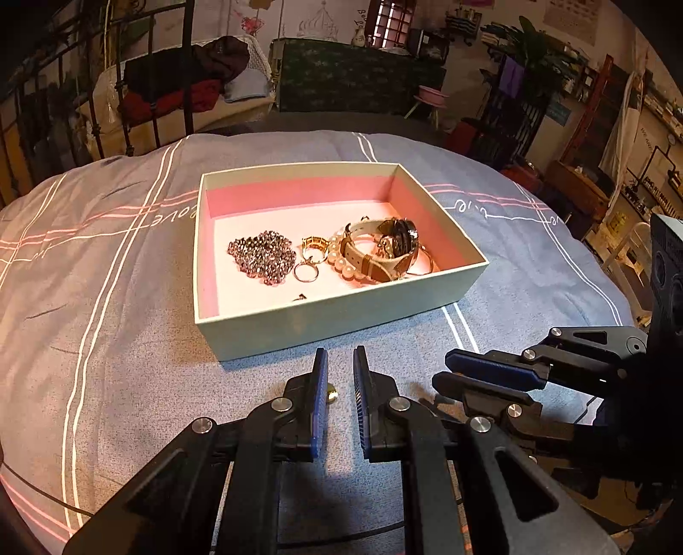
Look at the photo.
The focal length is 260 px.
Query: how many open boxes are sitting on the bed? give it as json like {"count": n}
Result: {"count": 1}
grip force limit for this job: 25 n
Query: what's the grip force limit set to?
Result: 25 n
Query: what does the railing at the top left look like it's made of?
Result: it looks like it's made of black metal.
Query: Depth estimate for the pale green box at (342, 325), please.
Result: 16.3 centimeters
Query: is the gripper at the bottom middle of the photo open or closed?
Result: it's slightly open, with a narrow gap between its fingers.
